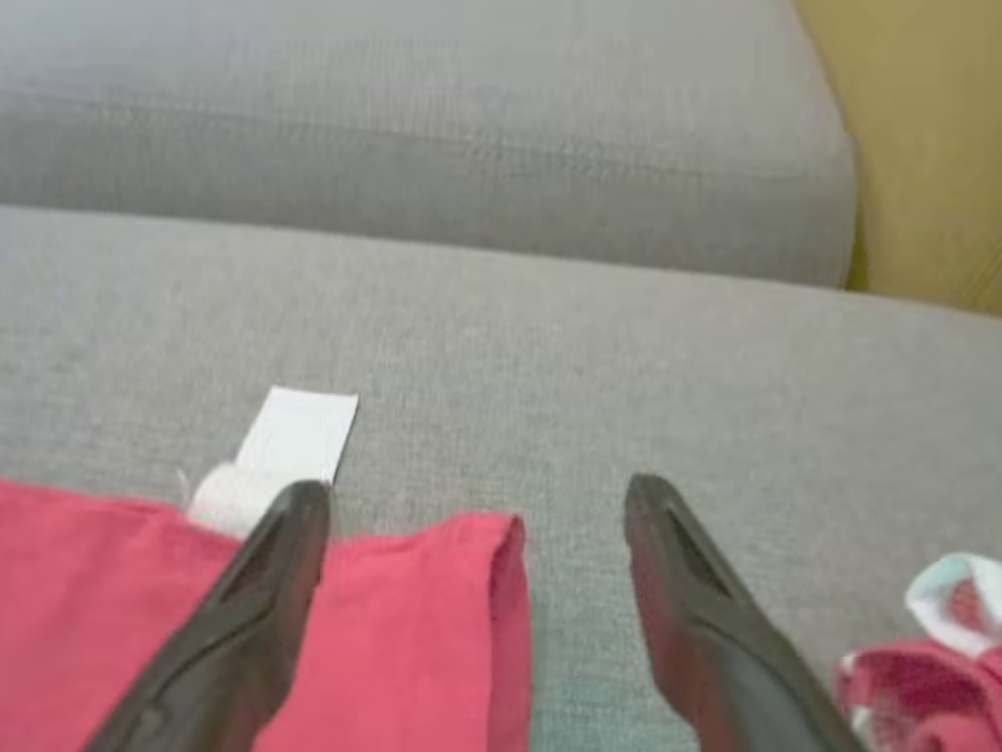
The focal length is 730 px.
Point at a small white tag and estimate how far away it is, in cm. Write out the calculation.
Location: (301, 429)
Opposite edges: (255, 420), (344, 443)
Apparent size = sqrt((344 - 255)**2 + (443 - 420)**2) = 92 px
True size ~ 2.6 cm
Depth = focal length * true size / apparent size = 730 * 2.6 / 92 = 20.6 cm
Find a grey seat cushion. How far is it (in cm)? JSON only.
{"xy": [453, 45], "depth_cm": 40.6}
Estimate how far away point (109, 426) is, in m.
0.195
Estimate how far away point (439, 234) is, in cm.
40.3
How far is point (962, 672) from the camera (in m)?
0.117
